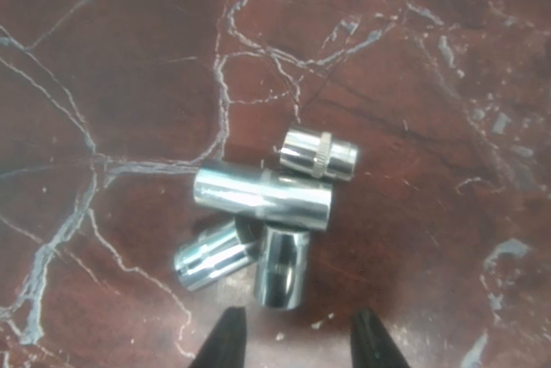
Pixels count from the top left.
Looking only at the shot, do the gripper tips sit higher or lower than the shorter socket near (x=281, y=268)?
lower
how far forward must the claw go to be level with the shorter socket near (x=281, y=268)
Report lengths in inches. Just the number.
0.6
